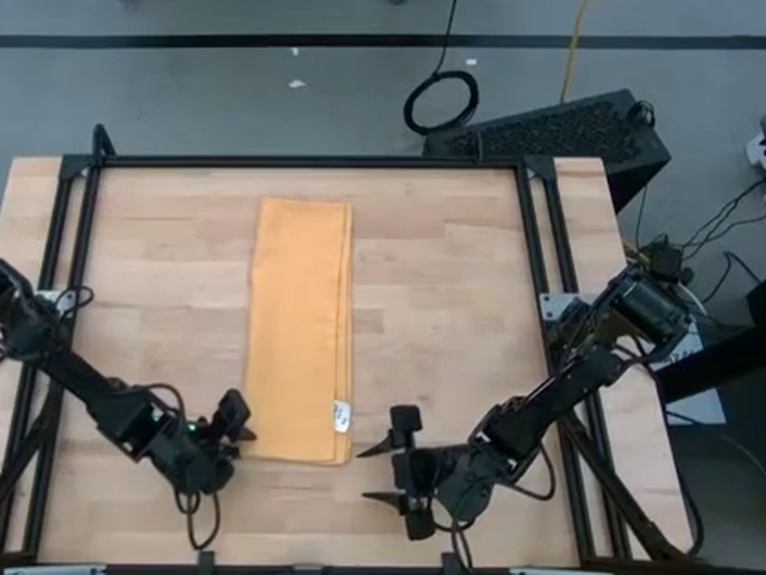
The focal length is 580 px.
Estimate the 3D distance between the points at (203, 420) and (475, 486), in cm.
40.4
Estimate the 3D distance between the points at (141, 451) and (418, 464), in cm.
37.6
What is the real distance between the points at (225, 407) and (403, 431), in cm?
27.0
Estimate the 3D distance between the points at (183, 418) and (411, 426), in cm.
33.9
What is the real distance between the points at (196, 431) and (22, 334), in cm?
30.7
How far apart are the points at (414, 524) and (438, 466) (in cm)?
8.6
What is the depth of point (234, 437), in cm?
88.6
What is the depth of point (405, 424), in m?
0.863
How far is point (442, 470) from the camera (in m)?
0.817
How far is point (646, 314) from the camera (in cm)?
65.0
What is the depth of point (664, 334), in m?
0.645
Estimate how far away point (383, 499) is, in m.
0.860
